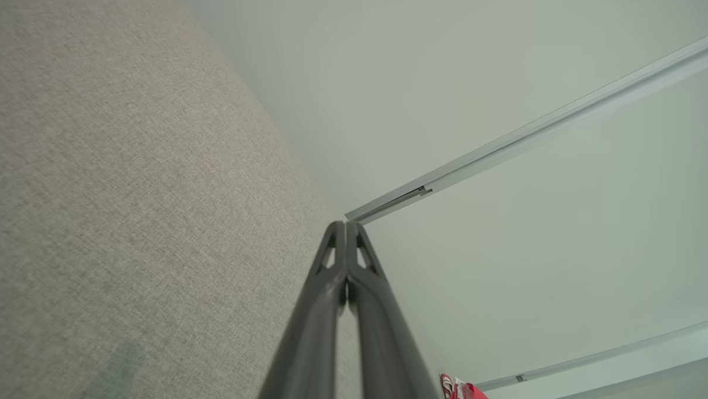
Prompt: I want the one farther from the camera, the surface at (657, 105) or the surface at (490, 350).
Response: The surface at (490, 350) is further.

Prompt: Work out which of the surface at (567, 57) and the surface at (78, 204) is closer to the camera.
Response: The nearer one is the surface at (78, 204).

Prompt: Give the depth of the surface at (488, 330) relative to the camera. No need to be exact.
Response: It's about 110 cm away.

Prompt: How much more remote from the camera is the surface at (609, 380) than the surface at (590, 33)? No need to be exact.
Response: It's 49 cm farther away.

